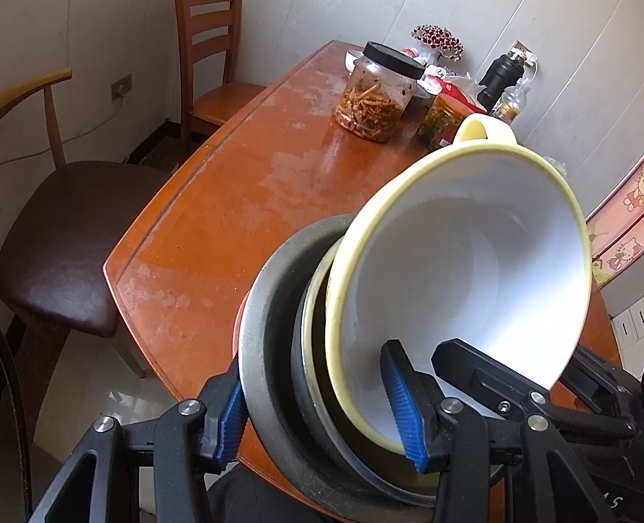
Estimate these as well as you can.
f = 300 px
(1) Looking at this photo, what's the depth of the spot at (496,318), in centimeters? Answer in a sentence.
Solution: The estimated depth of the spot at (496,318) from the camera is 12.4 cm.
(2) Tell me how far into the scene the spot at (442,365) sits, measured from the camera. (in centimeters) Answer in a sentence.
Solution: The distance between the lens and the spot at (442,365) is 11.8 cm.
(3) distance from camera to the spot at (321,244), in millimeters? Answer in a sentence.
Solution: The range from the camera to the spot at (321,244) is 134 mm.
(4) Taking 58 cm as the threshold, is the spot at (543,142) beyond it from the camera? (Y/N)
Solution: Y
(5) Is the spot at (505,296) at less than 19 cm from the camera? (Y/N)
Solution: Y
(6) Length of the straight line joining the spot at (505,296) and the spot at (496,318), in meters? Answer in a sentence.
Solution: A string stretched from the spot at (505,296) to the spot at (496,318) would measure 0.011 m.
